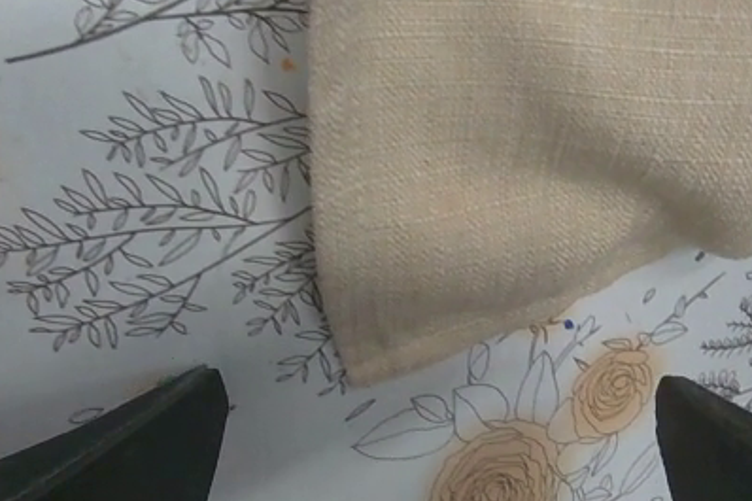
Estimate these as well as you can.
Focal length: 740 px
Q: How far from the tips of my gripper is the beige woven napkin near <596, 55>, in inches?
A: 2.8 in
